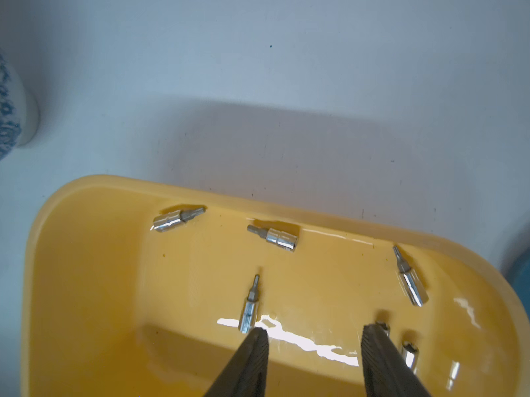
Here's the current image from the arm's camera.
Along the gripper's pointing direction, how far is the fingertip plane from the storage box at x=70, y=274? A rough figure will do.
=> Roughly 0.04 m.
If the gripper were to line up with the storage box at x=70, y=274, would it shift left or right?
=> From what I can see, left.
